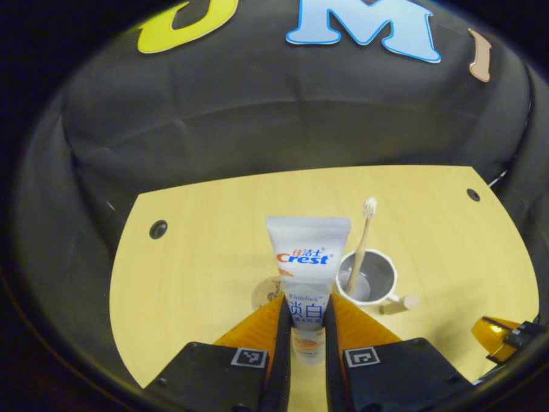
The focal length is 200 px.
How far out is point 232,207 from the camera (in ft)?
1.32

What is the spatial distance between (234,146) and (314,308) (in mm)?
439

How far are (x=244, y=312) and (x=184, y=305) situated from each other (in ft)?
0.37

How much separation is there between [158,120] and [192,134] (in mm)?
105

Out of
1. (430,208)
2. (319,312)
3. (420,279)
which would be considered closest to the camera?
(319,312)

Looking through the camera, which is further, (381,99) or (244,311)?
(381,99)

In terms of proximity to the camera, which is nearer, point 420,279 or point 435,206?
point 420,279

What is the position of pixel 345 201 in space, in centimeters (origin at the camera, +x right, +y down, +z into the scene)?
(13.9, -1.1, 36.7)

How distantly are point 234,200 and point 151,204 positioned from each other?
0.788 ft

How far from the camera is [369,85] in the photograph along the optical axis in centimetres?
32.5

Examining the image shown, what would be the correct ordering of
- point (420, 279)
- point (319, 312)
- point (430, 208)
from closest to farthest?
1. point (319, 312)
2. point (420, 279)
3. point (430, 208)

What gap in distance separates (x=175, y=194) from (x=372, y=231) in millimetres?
460

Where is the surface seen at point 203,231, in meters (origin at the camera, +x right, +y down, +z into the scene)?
(-0.142, 0.057, 0.367)

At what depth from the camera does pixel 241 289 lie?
0.29 meters

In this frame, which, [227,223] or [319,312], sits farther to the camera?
[227,223]

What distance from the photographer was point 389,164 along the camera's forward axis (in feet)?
1.65

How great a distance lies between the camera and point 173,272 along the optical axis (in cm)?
31.6

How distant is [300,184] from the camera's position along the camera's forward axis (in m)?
0.41

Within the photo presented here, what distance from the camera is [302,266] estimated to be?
9.2 cm

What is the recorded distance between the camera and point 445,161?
43.0 centimetres

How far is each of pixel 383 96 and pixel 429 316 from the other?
1.763 ft

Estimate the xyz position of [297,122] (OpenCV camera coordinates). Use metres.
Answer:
(0.045, -0.214, 0.403)

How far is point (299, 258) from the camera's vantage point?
0.299 ft
